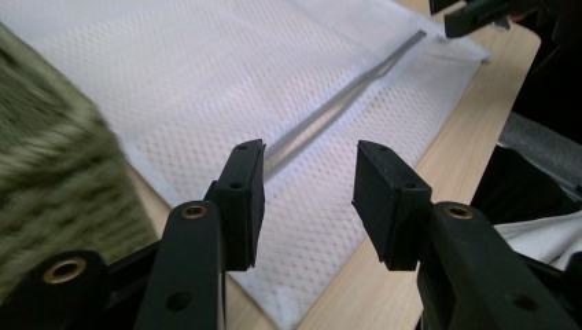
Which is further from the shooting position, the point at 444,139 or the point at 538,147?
the point at 538,147

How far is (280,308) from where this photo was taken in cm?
16.7

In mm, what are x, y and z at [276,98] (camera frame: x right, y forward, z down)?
(-13, 262, -59)

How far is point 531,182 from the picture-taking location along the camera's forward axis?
326 millimetres

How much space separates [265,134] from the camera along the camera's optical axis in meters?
0.236

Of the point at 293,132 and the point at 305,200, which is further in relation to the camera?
the point at 293,132

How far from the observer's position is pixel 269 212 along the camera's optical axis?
7.88 inches

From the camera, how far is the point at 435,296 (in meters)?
0.067

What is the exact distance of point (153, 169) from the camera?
0.207 meters

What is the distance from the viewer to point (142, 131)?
8.84 inches

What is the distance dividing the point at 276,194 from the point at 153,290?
0.512ft

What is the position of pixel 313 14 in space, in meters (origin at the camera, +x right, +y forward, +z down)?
(0.027, 0.351, -0.178)

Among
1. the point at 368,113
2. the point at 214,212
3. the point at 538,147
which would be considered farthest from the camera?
the point at 538,147

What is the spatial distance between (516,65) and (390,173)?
0.370 meters

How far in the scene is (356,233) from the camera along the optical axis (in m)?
0.200

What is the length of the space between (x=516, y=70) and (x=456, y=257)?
1.246 feet

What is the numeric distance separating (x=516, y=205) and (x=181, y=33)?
1.261ft

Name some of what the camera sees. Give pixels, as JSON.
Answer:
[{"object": "white mesh bag", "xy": [227, 83]}]
